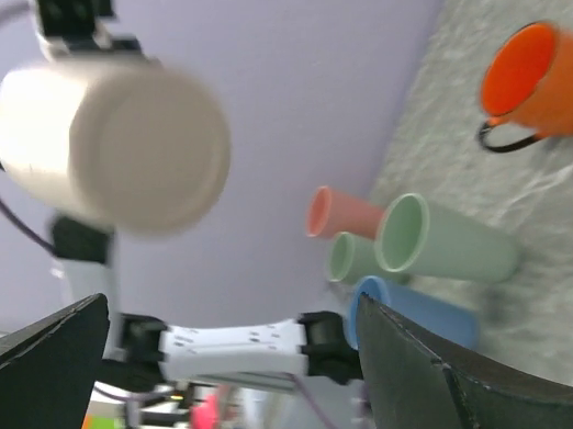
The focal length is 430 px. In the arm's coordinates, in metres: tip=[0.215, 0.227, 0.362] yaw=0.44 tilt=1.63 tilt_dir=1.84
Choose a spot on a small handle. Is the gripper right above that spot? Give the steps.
Small handle: pixel (490, 124)
Going straight down, the gripper lands: right of the picture
Gap right in the picture ≈ 0.010 m (measured in the arm's xy plane; from this camera angle, the point appears left of the landing spot)
Gap up in the picture ≈ 0.328 m
Picture right, in the arm's axes = (cos(yaw), sin(yaw)) = (cos(0.44), sin(0.44)) = (0.905, 0.426)
Picture up, in the arm's axes = (-sin(yaw), cos(yaw)) = (-0.426, 0.905)
Move = gap right * picture right + gap up * picture up = 0.010 * (0.905, 0.426) + 0.328 * (-0.426, 0.905) = (-0.131, 0.301) m
Target = tip + move = (0.215, 0.227) + (-0.131, 0.301) = (0.084, 0.528) m
Length of the move = sqrt((-0.131)^2 + 0.301^2) = 0.328 m
Lined up (within 0.02 m)? 0.328 >= 0.02, so no
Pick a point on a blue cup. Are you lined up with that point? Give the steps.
Blue cup: pixel (446, 319)
Going straight down, the gripper lands: right of the picture
Gap right in the picture ≈ -0.177 m
Gap up in the picture ≈ 0.221 m
Picture right, in the arm's axes = (cos(yaw), sin(yaw)) = (cos(0.44), sin(0.44)) = (0.905, 0.426)
Picture up, in the arm's axes = (-sin(yaw), cos(yaw)) = (-0.426, 0.905)
Move = gap right * picture right + gap up * picture up = -0.177 * (0.905, 0.426) + 0.221 * (-0.426, 0.905) = (-0.254, 0.125) m
Target = tip + move = (0.215, 0.227) + (-0.254, 0.125) = (-0.039, 0.352) m
Length of the move = sqrt((-0.254)^2 + 0.125^2) = 0.283 m
Lined up (within 0.02 m)? 0.283 >= 0.02, so no
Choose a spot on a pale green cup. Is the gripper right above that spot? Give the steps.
Pale green cup: pixel (428, 239)
Going straight down, the gripper lands: right of the picture
Gap right in the picture ≈ -0.088 m
Gap up in the picture ≈ 0.229 m
Picture right, in the arm's axes = (cos(yaw), sin(yaw)) = (cos(0.44), sin(0.44)) = (0.905, 0.426)
Picture up, in the arm's axes = (-sin(yaw), cos(yaw)) = (-0.426, 0.905)
Move = gap right * picture right + gap up * picture up = -0.088 * (0.905, 0.426) + 0.229 * (-0.426, 0.905) = (-0.177, 0.170) m
Target = tip + move = (0.215, 0.227) + (-0.177, 0.170) = (0.038, 0.397) m
Length of the move = sqrt((-0.177)^2 + 0.170^2) = 0.245 m
Lined up (within 0.02 m)? 0.245 >= 0.02, so no
